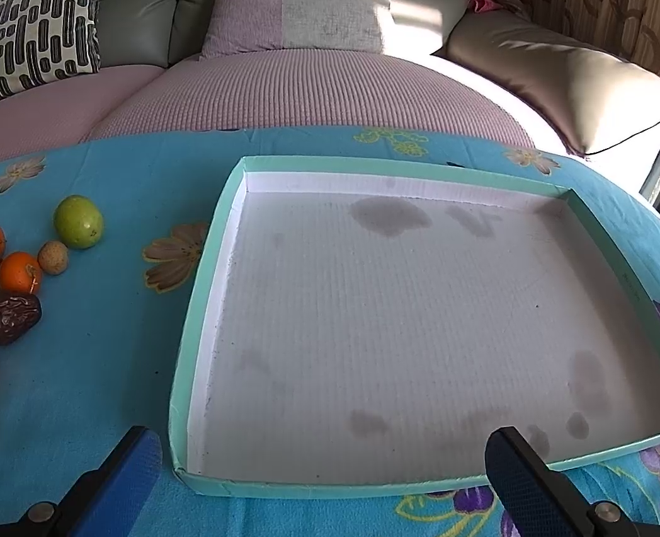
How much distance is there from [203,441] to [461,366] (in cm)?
13.7

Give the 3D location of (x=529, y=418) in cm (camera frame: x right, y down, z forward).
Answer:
(10.7, 7.6, 17.3)

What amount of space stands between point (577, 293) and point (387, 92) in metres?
0.390

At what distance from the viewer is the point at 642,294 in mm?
216

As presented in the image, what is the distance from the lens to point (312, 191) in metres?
0.302

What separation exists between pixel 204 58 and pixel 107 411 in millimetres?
738

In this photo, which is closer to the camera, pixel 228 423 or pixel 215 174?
pixel 228 423

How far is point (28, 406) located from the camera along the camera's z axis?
154 mm

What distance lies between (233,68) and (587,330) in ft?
2.070

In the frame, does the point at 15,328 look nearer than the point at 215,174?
Yes

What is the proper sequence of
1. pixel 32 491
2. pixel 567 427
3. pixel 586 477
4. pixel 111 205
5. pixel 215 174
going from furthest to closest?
pixel 215 174
pixel 111 205
pixel 567 427
pixel 586 477
pixel 32 491

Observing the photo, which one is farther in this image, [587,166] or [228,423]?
[587,166]

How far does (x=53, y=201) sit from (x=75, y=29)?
0.699 meters

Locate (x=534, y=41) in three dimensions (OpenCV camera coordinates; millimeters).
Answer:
(435, -503, 641)

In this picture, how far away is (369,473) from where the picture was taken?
5.98 inches

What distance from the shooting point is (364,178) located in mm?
300

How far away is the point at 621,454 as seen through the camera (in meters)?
0.138

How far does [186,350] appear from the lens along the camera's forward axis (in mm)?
161

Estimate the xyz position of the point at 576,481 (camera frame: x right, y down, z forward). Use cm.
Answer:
(12.9, 10.3, 14.6)

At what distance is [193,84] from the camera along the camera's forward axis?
0.535 m

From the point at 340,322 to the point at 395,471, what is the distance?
87mm

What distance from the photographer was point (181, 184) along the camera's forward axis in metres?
0.316

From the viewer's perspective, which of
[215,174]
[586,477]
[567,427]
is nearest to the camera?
[586,477]
